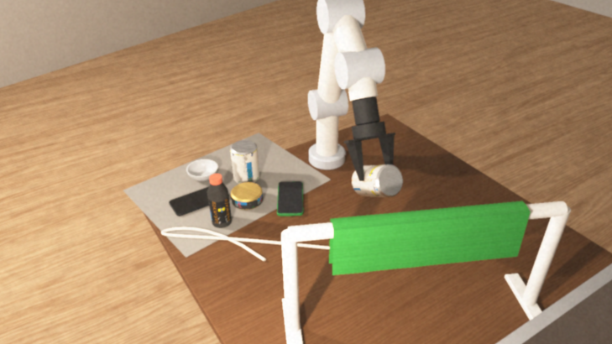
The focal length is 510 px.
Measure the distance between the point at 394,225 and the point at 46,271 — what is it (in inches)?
72.20

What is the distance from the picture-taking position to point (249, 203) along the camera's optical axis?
4.371ft

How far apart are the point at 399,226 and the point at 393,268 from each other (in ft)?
0.329

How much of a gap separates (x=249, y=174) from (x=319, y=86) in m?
0.312

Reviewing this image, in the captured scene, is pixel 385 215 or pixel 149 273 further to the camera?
pixel 149 273

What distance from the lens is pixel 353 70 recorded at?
1123 mm

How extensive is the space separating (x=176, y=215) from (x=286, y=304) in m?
0.490

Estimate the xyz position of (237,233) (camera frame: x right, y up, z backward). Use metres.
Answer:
(-0.173, -0.155, -1.275)

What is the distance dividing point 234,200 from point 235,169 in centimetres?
11.1

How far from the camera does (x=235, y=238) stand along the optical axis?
124.9 cm

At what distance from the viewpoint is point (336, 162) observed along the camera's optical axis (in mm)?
1485

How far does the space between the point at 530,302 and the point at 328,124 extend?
68.8 centimetres

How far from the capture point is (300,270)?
1169 mm

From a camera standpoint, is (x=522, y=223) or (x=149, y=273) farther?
(x=149, y=273)

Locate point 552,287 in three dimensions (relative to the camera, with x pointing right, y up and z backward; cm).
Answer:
(54.8, -25.6, -111.8)

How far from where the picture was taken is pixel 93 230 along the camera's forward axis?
2.376 meters

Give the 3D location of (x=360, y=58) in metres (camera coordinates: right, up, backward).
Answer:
(0.122, 0.254, -1.129)

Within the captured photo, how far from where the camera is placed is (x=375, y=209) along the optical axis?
1346 millimetres

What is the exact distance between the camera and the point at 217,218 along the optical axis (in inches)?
50.10

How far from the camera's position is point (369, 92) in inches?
45.01
